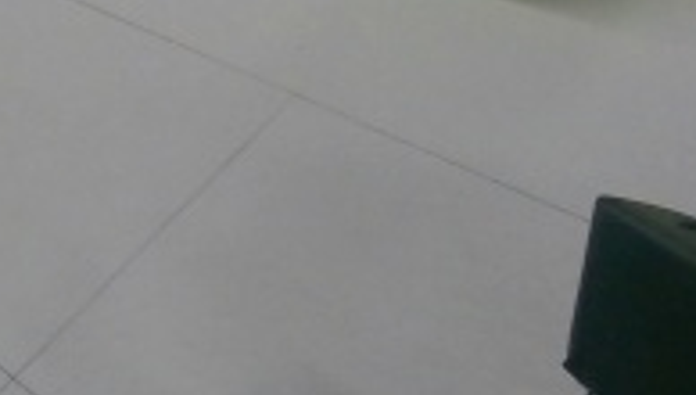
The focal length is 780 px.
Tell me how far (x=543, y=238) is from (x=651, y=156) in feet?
0.112

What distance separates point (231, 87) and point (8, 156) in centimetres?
5.7

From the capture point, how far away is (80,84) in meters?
0.191

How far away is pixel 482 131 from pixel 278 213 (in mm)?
51

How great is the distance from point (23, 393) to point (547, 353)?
0.095m

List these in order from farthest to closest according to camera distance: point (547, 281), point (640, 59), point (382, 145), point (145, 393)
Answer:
point (640, 59) → point (382, 145) → point (547, 281) → point (145, 393)

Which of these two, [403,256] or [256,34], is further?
[256,34]

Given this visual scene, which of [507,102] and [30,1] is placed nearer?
[507,102]

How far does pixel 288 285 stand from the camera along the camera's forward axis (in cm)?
15.5

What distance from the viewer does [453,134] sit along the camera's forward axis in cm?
18.4

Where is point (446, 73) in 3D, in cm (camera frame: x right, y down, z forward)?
(2.3, -3.0, 19.7)

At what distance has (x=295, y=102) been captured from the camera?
0.189 meters

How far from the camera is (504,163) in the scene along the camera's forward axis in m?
0.179

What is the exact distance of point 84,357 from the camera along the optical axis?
0.142m

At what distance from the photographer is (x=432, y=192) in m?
0.172

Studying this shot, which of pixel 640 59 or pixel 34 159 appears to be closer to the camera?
pixel 34 159

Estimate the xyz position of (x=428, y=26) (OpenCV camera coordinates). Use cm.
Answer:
(2.0, -4.4, 20.9)

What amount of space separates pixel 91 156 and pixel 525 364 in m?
0.102

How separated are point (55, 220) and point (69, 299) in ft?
0.071

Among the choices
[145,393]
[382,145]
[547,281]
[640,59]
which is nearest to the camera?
[145,393]

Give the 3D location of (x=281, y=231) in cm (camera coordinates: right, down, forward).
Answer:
(-1.4, 0.7, 16.4)

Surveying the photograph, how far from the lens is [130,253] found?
15.8 cm

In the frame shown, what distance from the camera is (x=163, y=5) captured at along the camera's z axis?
0.212 meters
